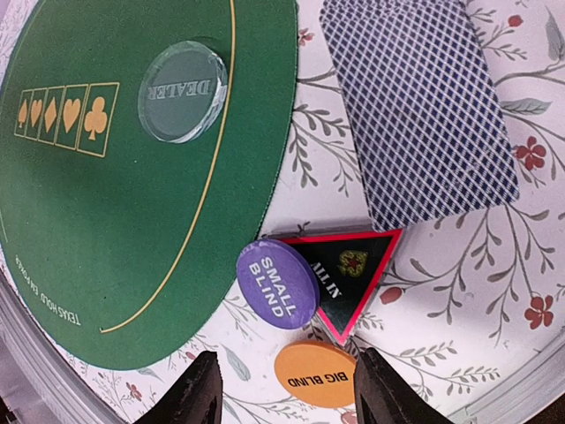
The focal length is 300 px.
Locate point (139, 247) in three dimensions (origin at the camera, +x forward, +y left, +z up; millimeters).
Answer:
(179, 93, -24)

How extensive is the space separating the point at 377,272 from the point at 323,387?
0.068 m

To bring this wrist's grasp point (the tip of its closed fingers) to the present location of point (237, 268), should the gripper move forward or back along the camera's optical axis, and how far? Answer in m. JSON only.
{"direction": "forward", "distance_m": 0.056}

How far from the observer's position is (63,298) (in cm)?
22.6

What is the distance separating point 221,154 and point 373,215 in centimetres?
8.8

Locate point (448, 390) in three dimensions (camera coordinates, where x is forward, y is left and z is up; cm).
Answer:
(12.0, -8.5, -9.3)

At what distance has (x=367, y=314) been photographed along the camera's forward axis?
134 mm

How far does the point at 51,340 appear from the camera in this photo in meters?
0.253

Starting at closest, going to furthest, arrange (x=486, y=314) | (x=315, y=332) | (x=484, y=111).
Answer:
(x=484, y=111), (x=486, y=314), (x=315, y=332)

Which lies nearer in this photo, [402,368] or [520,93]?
[520,93]

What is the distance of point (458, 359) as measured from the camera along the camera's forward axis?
11.8 centimetres

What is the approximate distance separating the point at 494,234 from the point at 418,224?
0.123 ft

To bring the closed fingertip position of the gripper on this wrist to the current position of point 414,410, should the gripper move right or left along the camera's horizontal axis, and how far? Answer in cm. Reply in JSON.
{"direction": "right", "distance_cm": 2.9}

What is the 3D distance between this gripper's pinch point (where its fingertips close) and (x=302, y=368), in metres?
0.053

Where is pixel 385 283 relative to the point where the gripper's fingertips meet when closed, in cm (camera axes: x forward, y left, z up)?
(3.7, -4.5, 1.8)

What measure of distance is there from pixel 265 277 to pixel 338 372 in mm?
59

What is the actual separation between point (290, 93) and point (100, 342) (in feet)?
0.802

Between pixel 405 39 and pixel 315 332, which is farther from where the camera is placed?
pixel 315 332

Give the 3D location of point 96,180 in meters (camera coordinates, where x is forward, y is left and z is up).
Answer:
(0.193, 0.139, 0.022)

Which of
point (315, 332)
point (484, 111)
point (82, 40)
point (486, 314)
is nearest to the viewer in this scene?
point (484, 111)

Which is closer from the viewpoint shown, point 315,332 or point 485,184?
point 485,184

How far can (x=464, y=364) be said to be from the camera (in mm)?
117

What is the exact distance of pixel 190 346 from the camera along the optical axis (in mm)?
173

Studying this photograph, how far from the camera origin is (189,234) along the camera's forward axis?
6.46 inches

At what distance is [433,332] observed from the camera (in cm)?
12.3

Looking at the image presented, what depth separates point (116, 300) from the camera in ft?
0.635

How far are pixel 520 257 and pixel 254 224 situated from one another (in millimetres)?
130
